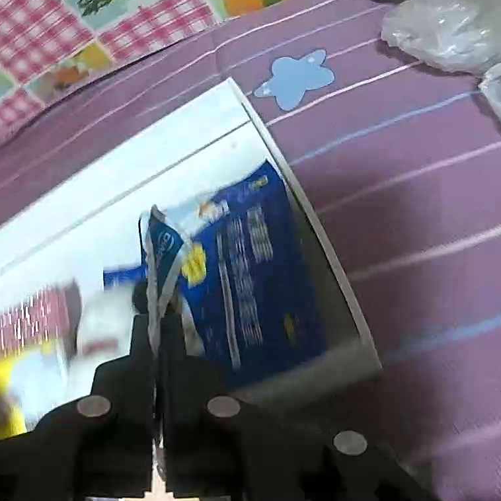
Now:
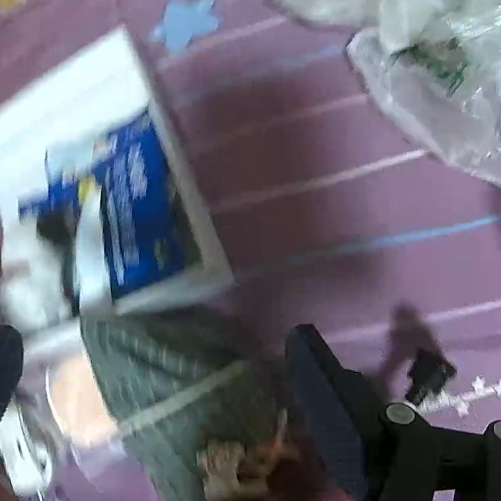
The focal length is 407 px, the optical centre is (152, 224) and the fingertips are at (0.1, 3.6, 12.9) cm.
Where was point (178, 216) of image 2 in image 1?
[314, 284]
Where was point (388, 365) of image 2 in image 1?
out of view
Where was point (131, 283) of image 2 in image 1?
[251, 369]
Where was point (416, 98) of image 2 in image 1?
out of view
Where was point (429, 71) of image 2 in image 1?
out of view
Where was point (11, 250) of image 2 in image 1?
[93, 323]
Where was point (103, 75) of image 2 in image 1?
[209, 131]
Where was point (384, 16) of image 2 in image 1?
out of view
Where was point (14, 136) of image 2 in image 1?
[102, 204]
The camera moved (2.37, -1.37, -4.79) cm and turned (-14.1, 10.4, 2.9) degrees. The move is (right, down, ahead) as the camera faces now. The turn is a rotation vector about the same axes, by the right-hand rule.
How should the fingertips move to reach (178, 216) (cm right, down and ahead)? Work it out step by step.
Same point in image 1: (314, 284)
Lens distortion: too large to triangulate
Depth by eye ≈ 21.3 cm
Right of the camera = (x - centre x) × depth / focal length = (178 - 152) × 21.3 / 407 = 1.4 cm
Down from the camera = (y - centre y) × depth / focal length = (216 - 224) × 21.3 / 407 = -0.4 cm
From the fingertips = (right, down, depth) - fingertips = (1.4, -0.4, 21.3) - (0.1, 3.6, 12.9) = (1.3, -4.0, 8.4) cm
Is that point where the fingertips would close? no
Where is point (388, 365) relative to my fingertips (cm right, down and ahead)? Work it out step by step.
Same point in image 1: out of view, so can't triangulate
Depth by eye ≈ 16.3 cm
Right of the camera ≈ 11.4 cm
Down from the camera ≈ 6.8 cm
From the fingertips = (right, down, depth) - fingertips = (11.4, 6.8, 16.3) - (0.1, 3.6, 12.9) = (11.3, 3.2, 3.4) cm
Is that point where the fingertips would close? no
